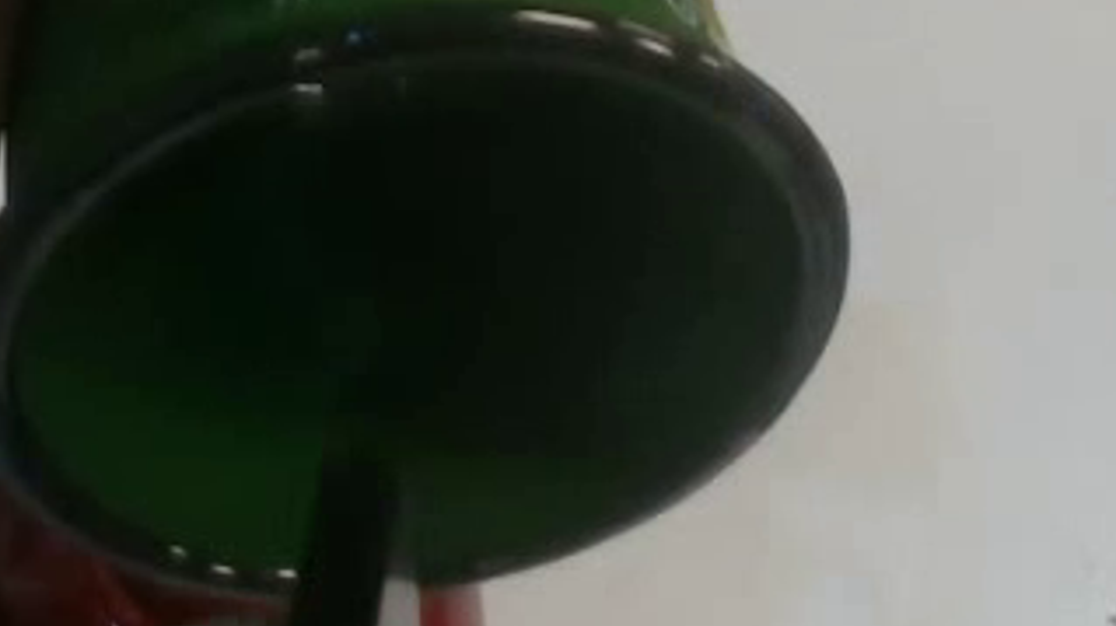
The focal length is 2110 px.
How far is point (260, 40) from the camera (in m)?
0.181
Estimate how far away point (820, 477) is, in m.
0.476
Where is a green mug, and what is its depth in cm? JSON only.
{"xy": [400, 166], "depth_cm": 24.7}
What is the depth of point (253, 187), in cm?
24.5
